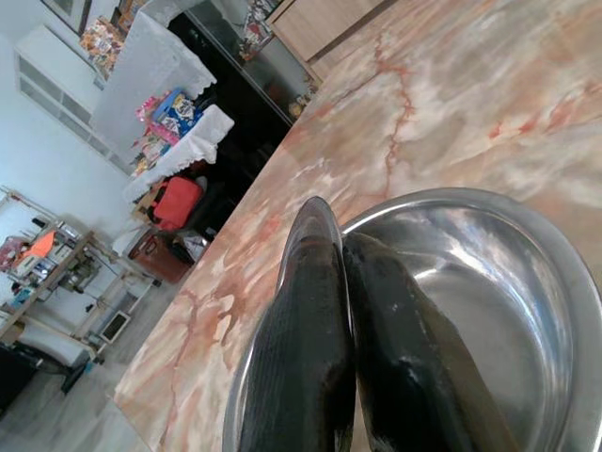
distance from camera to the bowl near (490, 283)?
16.6 centimetres
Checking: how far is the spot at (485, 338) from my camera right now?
15.6 centimetres
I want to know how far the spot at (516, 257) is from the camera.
14.8 centimetres
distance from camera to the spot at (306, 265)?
7.5 centimetres
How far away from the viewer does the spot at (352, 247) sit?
8.6 centimetres
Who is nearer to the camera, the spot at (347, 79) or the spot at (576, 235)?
the spot at (576, 235)
